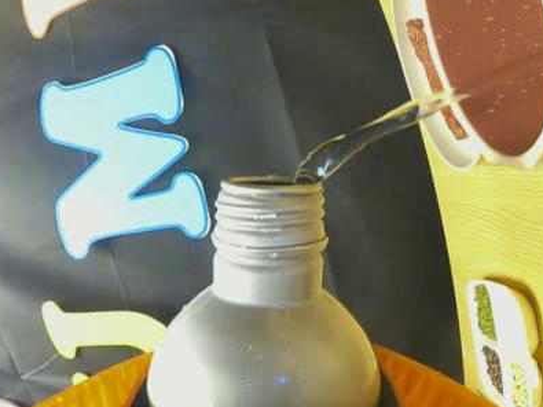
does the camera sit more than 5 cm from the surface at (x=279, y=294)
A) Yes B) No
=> A)
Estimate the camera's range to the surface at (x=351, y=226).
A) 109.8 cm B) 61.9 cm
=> B)
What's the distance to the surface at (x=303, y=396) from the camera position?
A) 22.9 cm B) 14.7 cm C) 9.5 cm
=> C)
